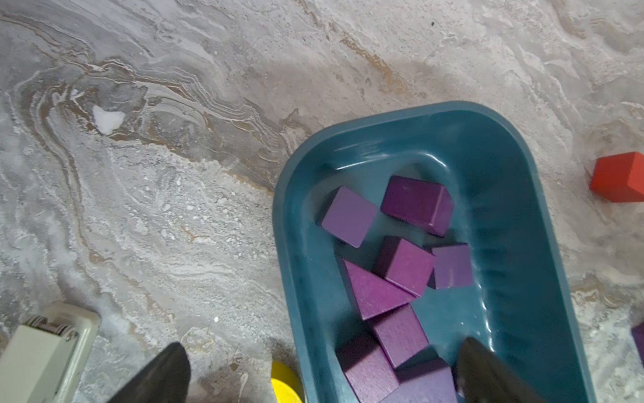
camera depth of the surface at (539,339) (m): 0.202
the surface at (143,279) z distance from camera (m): 0.206
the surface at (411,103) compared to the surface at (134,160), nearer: surface at (134,160)
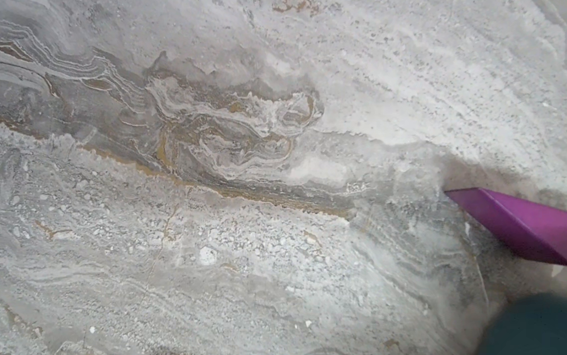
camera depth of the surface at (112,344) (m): 0.175
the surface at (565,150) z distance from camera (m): 0.228
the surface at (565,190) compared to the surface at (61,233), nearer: surface at (61,233)
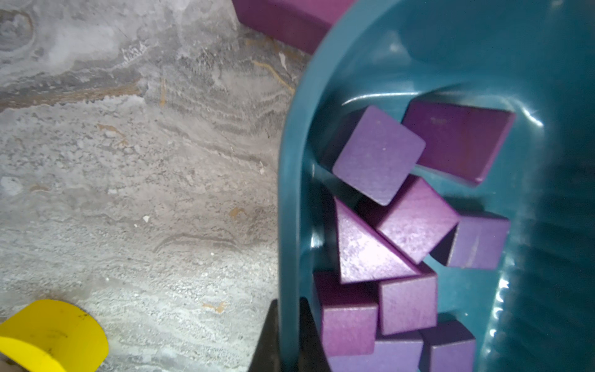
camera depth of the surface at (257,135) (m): 0.112
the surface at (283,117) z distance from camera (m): 0.111
